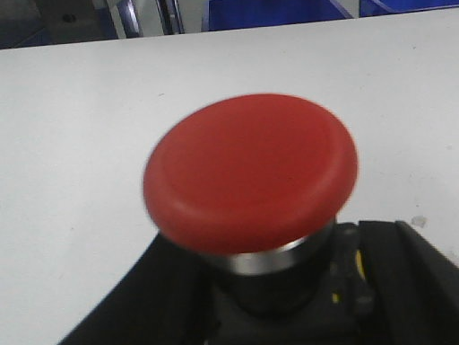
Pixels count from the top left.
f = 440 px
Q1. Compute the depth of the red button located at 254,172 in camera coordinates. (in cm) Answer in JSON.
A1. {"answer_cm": 7.5}

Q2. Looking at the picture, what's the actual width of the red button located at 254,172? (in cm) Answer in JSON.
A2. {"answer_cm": 3.8}

